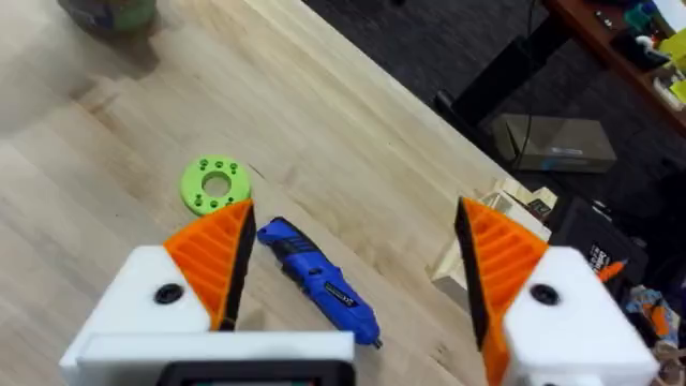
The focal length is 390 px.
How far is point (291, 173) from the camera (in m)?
0.585
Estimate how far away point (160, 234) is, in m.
0.496
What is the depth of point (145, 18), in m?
0.576
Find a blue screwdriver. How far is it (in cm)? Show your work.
Pixel: (319, 281)
Edge pixels: (267, 223), (382, 344)
Apparent size = √((382 - 267)² + (344 - 223)²) = 167 px
Physical size ≈ 21.8 cm
Depth = focal length · physical size / apparent size = 390 · 21.8 / 167 = 50.9 cm
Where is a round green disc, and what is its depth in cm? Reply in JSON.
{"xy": [215, 183], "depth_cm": 53.9}
